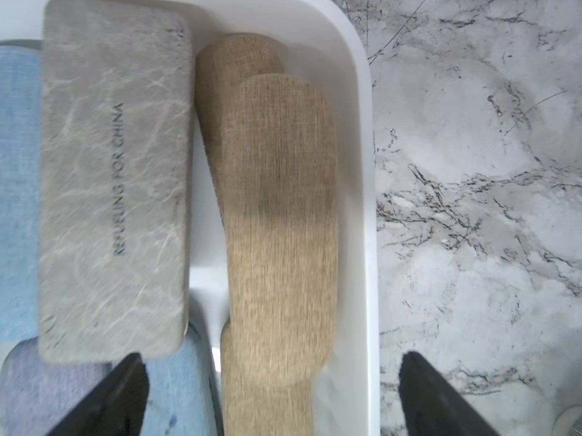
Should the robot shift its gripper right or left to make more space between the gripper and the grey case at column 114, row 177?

Right.

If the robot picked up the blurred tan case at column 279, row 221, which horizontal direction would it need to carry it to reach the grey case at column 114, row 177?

Left.

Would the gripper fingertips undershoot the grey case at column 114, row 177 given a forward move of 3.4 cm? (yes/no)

Yes.

